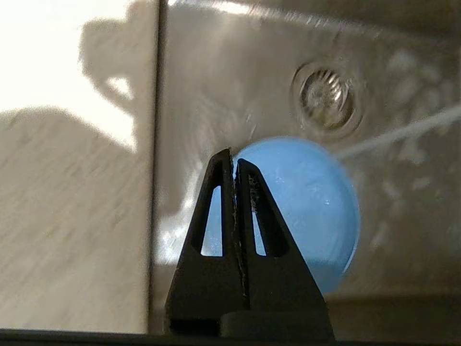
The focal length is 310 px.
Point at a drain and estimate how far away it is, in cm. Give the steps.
Position in the image: (324, 102)
Edge pixels: (316, 63), (332, 138)
Span in pixels = sqrt((332 - 316)^2 + (138 - 63)^2) = 77 px
True span ≈ 10.4 cm
Depth = focal length * true span / span in pixels = 310 * 10.4 / 77 = 41.9 cm
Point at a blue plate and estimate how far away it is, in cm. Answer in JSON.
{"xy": [309, 185], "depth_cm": 39.0}
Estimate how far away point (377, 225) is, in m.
0.425
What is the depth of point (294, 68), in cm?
41.9
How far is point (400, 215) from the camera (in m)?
0.435
